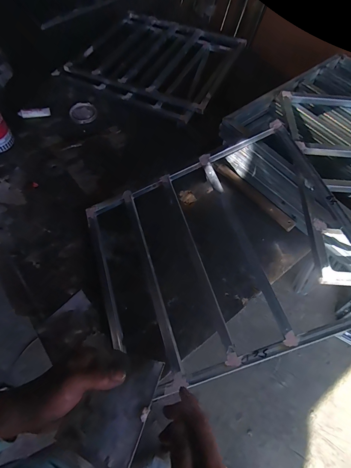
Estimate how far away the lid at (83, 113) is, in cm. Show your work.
Edge pixels: (69, 113), (97, 113)
Real span ≈ 9.8 cm
Span in pixels = 97 - 69 = 28 px
Focal length ≈ 270 px
Depth = focal length * real span / span in pixels = 270 * 9.8 / 28 = 94.5 cm
